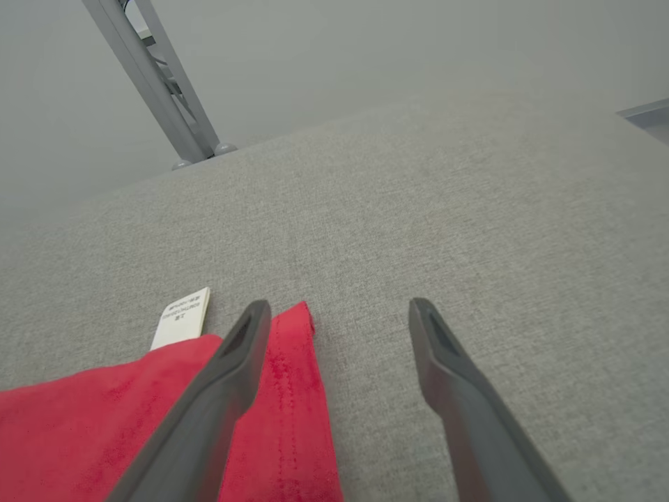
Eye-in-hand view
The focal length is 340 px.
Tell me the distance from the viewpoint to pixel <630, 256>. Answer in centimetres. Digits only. 14.9
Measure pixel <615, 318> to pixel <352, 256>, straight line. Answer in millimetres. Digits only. 112
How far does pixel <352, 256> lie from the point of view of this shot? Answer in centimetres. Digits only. 17.1
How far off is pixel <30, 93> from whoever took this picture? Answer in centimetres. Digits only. 47.0
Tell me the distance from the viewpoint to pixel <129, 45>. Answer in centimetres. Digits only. 46.9
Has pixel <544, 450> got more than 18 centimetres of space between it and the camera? No
